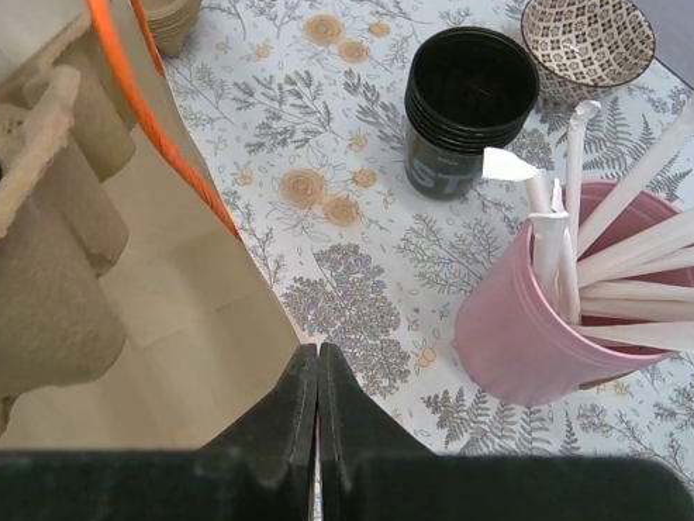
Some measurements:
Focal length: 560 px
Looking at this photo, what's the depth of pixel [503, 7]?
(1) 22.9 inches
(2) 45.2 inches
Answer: 1
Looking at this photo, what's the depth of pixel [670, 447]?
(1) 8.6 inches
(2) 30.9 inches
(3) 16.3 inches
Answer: 3
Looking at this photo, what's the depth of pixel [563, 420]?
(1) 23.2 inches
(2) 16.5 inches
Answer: 2
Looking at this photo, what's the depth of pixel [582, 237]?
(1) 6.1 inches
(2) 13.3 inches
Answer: 2
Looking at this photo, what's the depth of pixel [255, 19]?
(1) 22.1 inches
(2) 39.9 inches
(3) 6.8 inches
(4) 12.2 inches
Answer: 1
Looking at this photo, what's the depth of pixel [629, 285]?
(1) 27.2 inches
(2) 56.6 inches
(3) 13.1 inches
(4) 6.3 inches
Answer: 3
